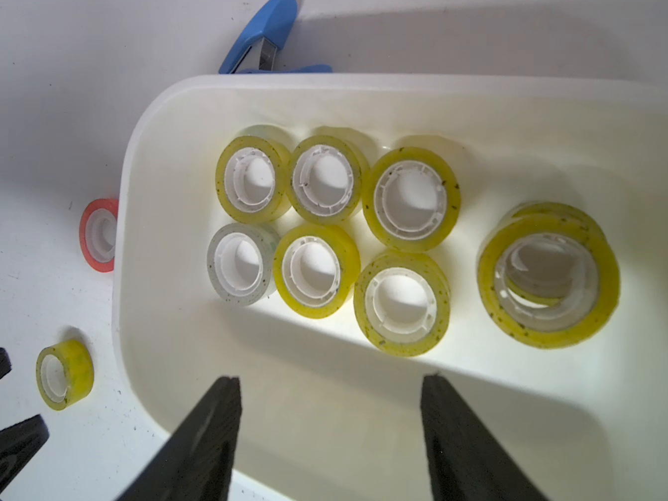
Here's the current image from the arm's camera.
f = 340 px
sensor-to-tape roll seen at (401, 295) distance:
18.7 centimeters.
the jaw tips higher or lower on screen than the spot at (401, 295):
Lower.
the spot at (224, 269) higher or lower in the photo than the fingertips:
Higher.
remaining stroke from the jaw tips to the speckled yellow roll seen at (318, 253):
10.5 centimeters.
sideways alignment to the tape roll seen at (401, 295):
Right by 4.1 centimeters.
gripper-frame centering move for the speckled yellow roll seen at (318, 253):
Left by 0.6 centimeters, then down by 2.8 centimeters.
